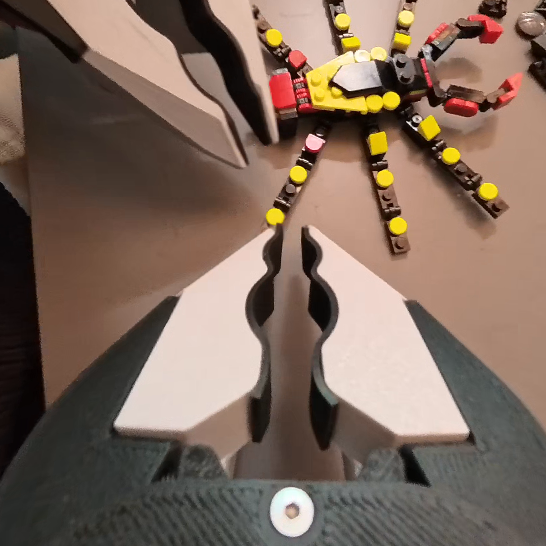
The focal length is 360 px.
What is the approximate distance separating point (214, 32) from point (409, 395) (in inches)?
5.07

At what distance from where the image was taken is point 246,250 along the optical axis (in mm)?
114

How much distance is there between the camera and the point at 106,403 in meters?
0.071

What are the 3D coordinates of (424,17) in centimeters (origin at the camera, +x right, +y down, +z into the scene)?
(8.5, -14.2, 19.2)

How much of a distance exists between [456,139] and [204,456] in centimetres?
18.8

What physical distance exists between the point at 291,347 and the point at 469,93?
14.8 centimetres

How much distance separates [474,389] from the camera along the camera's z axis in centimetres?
7.0

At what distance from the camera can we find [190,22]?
12.6 centimetres

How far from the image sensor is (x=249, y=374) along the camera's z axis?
0.075m

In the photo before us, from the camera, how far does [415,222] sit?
0.174m

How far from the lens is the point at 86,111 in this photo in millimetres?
186

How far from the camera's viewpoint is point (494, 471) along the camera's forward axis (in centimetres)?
5.7

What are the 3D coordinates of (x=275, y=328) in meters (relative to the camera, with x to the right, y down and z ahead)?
(0.003, 0.025, 0.167)

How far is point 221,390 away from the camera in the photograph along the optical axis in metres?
0.072

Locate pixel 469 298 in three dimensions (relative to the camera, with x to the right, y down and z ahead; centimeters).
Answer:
(9.4, 1.2, 16.7)
